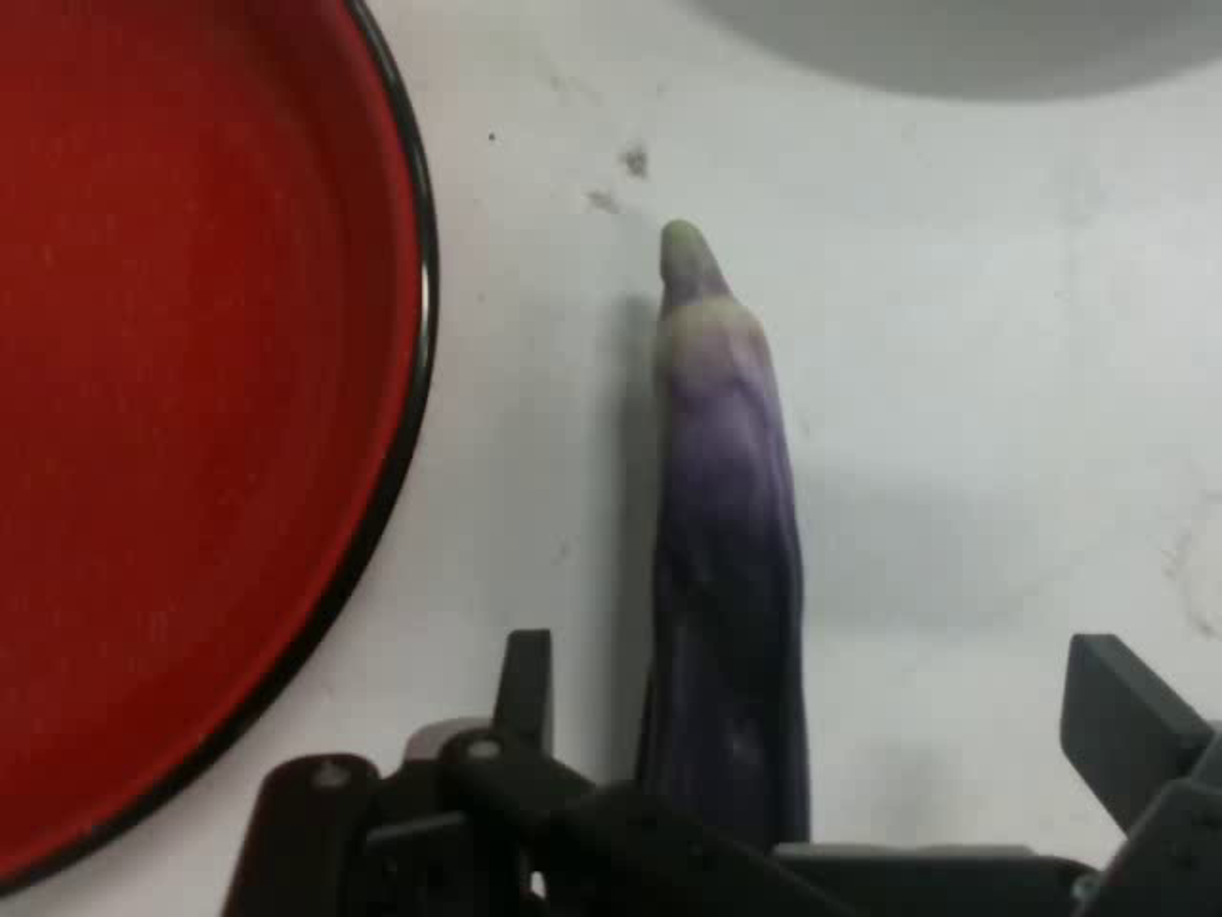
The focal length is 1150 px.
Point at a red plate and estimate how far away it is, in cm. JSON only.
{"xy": [218, 262], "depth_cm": 24.9}
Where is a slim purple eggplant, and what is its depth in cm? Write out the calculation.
Pixel: (722, 734)
Opposite edges: (657, 535), (797, 535)
Size in pixels = 797 − 657 = 140 px
True size ≈ 2.5 cm
Distance from the camera = focal length × true size / size in pixels = 1150 × 2.5 / 140 = 20.5 cm
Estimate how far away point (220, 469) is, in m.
0.242
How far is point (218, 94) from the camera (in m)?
0.251
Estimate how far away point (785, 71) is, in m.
0.257
